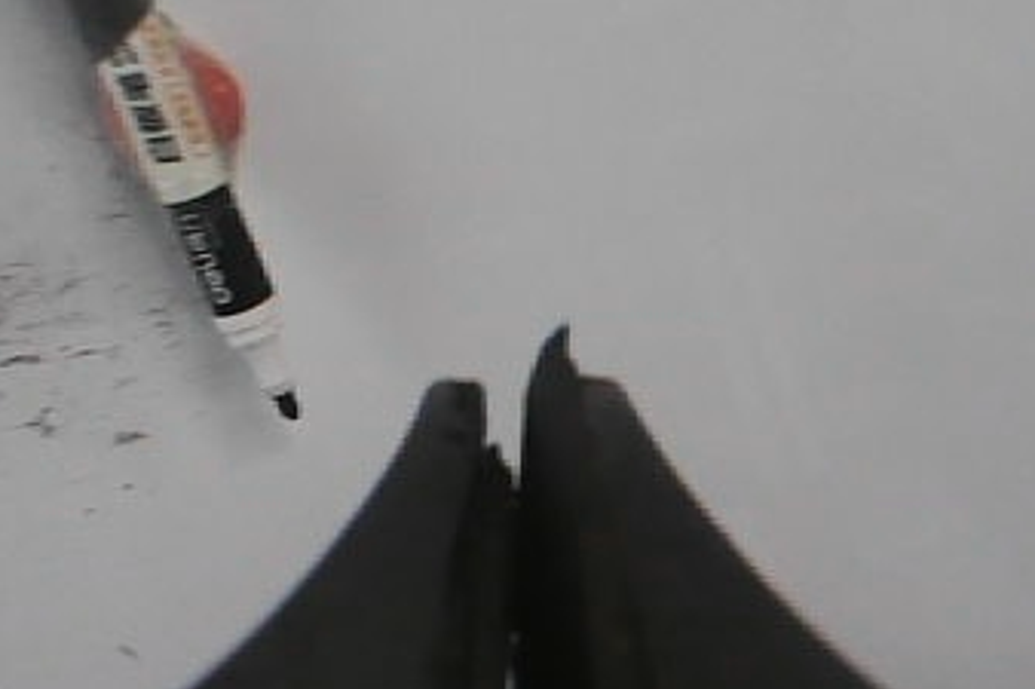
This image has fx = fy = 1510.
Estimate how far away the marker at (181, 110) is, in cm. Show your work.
Actual size ≈ 2.7 cm
Edges: (126, 141), (234, 83)
Size in the image = √((234 − 126)² + (141 − 83)²) = 123 px
Distance from the camera = focal length × actual size / size in the image = 1510 × 2.7 / 123 = 33.1 cm
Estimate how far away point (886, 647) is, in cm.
41.0
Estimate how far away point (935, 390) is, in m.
0.399
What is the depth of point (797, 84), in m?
0.369
